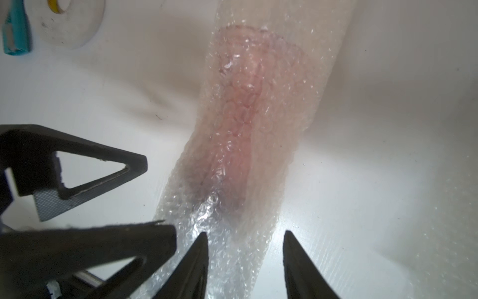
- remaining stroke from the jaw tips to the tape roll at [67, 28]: 22.8 centimetres
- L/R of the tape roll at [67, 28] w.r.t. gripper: left
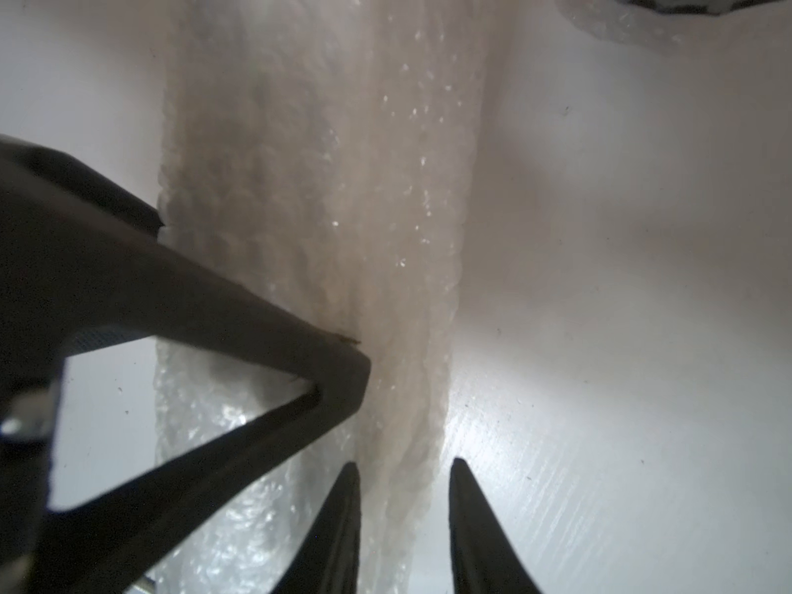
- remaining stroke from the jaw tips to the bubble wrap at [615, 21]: 11.3 centimetres
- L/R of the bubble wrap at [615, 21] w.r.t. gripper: right
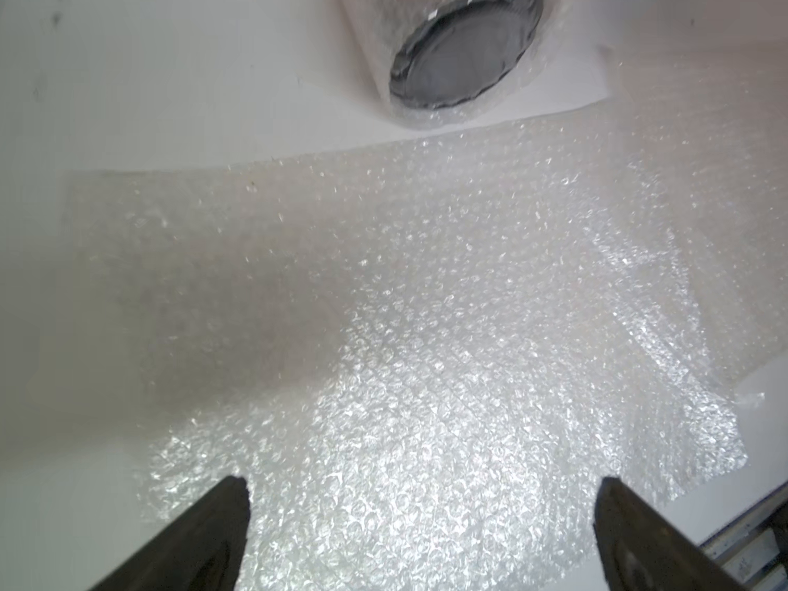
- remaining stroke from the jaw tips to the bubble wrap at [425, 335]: 13.2 centimetres
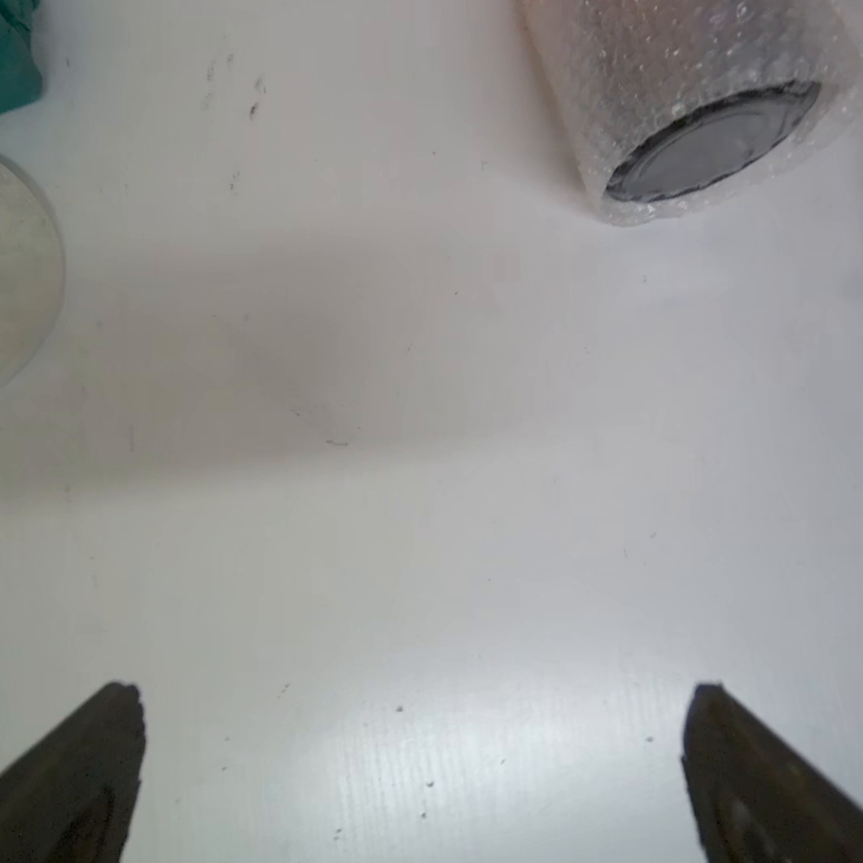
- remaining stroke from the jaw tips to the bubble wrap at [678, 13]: 20.4 centimetres
